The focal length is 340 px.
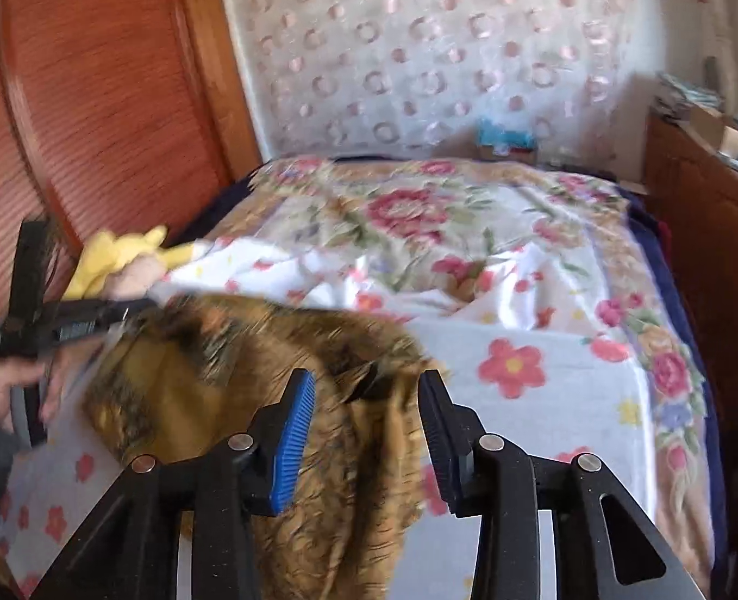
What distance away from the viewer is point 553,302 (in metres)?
0.58

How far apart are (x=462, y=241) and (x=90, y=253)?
860mm

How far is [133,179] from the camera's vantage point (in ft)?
2.78

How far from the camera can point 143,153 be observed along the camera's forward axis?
2.819ft

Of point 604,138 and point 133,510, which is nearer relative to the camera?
point 133,510

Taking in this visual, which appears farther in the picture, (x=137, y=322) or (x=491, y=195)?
(x=491, y=195)

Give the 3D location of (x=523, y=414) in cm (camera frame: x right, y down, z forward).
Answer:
(13.1, 9.6, 25.4)

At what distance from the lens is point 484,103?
1.40 m

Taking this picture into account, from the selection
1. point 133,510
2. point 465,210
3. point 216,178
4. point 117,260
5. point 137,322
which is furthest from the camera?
point 216,178

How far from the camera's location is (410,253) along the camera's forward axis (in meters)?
0.77

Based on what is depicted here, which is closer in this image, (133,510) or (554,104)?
(133,510)

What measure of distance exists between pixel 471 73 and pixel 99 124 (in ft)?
5.08

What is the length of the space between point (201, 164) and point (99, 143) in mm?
469

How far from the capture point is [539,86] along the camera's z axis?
122.5 centimetres

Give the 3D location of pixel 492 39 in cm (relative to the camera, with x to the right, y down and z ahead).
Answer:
(56.8, -118.5, 113.3)

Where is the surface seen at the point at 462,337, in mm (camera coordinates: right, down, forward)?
(89, 36, 316)

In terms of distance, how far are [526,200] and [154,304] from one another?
3.149 ft

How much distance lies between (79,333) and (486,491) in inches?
11.95

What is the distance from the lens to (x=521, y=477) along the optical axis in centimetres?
6.4

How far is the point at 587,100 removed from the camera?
3.814 feet

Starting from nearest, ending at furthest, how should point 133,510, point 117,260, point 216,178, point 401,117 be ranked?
point 133,510
point 117,260
point 216,178
point 401,117

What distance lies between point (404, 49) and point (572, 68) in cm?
81.6

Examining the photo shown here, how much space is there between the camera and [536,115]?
134.3 cm
